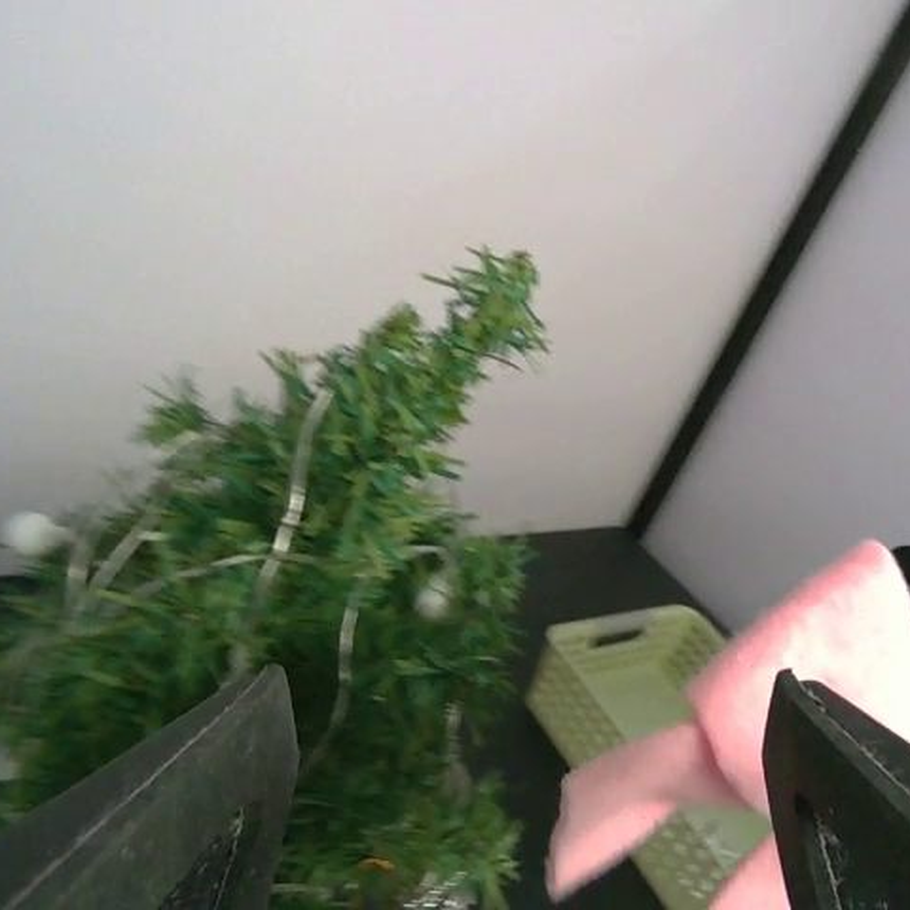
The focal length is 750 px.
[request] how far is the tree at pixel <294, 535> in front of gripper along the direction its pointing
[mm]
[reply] Approximately 118mm.
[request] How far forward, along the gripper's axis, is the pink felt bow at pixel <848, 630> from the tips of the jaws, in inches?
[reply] About 0.8in along the axis.
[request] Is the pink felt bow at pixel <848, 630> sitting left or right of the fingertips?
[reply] My answer: right.
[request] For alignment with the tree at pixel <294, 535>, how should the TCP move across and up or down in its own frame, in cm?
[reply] You'd move 7.2cm to the left and 4.5cm down.
